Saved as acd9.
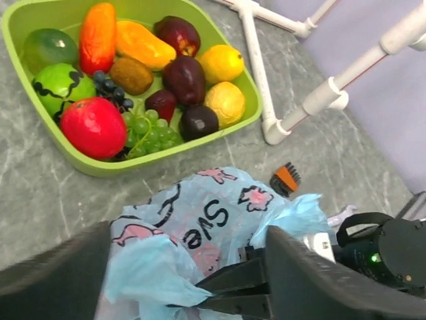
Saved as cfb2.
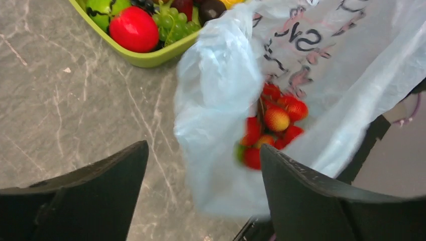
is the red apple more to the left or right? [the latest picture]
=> Left
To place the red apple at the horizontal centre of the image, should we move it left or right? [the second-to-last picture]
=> Right
